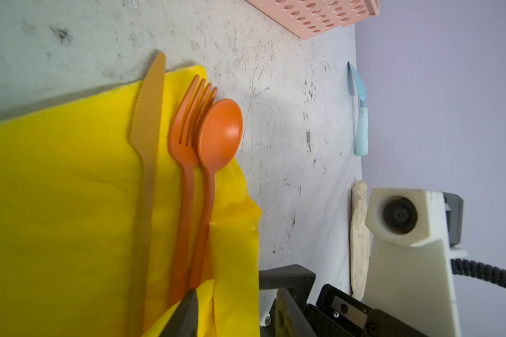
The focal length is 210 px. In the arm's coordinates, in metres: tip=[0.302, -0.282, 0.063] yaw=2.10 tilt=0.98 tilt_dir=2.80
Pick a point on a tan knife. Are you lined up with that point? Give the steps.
Tan knife: pixel (149, 112)
Going straight down, the gripper lands at: (181, 280)
Offset right in the image ≈ -0.025 m
Offset up in the image ≈ 0.086 m
Image right, in the arm's axes = (cos(yaw), sin(yaw)) = (cos(2.10), sin(2.10)) = (-0.505, 0.863)
Image up, in the arm's axes = (-sin(yaw), cos(yaw)) = (-0.863, -0.505)
Move = offset right × image right + offset up × image up = -0.025 × (-0.505, 0.863) + 0.086 × (-0.863, -0.505) = (-0.062, -0.065) m
Target = tip + move = (0.302, -0.282) + (-0.062, -0.065) = (0.240, -0.347) m
Distance to move = √((-0.062)² + (-0.065)²) = 0.090 m
Lined up (within 0.02 m)? 0.090 ≥ 0.02, so no
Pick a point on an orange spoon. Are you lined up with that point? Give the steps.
Orange spoon: pixel (220, 135)
Going straight down, the gripper lands at: (181, 280)
Offset right in the image ≈ 0.020 m
Offset up in the image ≈ 0.084 m
Image right, in the arm's axes = (cos(yaw), sin(yaw)) = (cos(2.10), sin(2.10)) = (-0.505, 0.863)
Image up, in the arm's axes = (-sin(yaw), cos(yaw)) = (-0.863, -0.505)
Move = offset right × image right + offset up × image up = 0.020 × (-0.505, 0.863) + 0.084 × (-0.863, -0.505) = (-0.083, -0.025) m
Target = tip + move = (0.302, -0.282) + (-0.083, -0.025) = (0.219, -0.307) m
Distance to move = √((-0.083)² + (-0.025)²) = 0.087 m
Lined up (within 0.02 m)? 0.087 ≥ 0.02, so no
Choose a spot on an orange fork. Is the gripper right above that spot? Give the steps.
Orange fork: pixel (186, 128)
Going straight down, the gripper lands at: (181, 280)
Offset right in the image ≈ -0.002 m
Offset up in the image ≈ 0.084 m
Image right, in the arm's axes = (cos(yaw), sin(yaw)) = (cos(2.10), sin(2.10)) = (-0.505, 0.863)
Image up, in the arm's axes = (-sin(yaw), cos(yaw)) = (-0.863, -0.505)
Move = offset right × image right + offset up × image up = -0.002 × (-0.505, 0.863) + 0.084 × (-0.863, -0.505) = (-0.071, -0.044) m
Target = tip + move = (0.302, -0.282) + (-0.071, -0.044) = (0.231, -0.326) m
Distance to move = √((-0.071)² + (-0.044)²) = 0.084 m
Lined up (within 0.02 m)? 0.084 ≥ 0.02, so no
